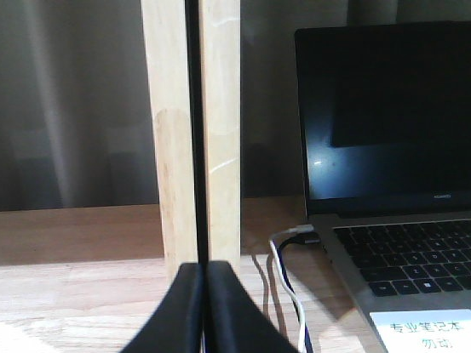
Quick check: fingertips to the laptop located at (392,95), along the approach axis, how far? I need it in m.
About 0.344m.

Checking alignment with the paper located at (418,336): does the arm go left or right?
Easy: right.

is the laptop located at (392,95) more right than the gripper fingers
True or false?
True

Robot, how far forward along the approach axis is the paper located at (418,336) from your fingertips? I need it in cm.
Around 14.1cm forward.

